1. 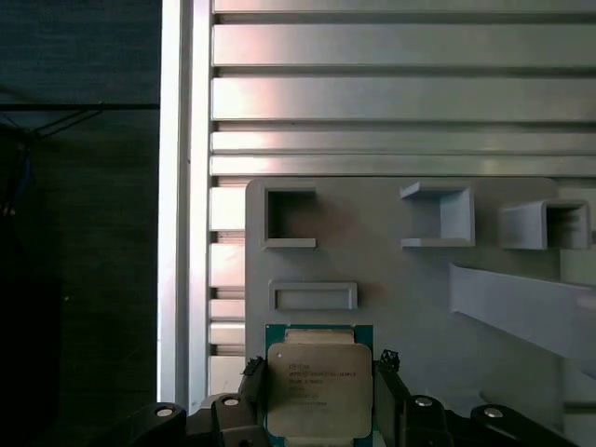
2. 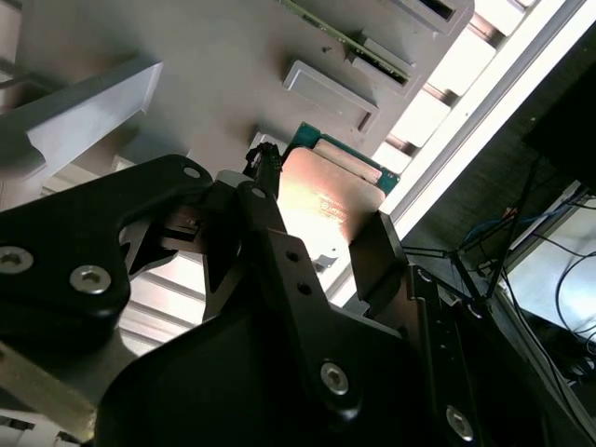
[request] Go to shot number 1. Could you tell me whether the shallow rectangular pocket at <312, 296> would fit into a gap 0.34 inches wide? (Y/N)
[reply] N
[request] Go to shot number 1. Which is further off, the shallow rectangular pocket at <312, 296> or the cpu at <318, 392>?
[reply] the shallow rectangular pocket
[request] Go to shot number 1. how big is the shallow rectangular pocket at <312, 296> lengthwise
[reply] 2.2 inches
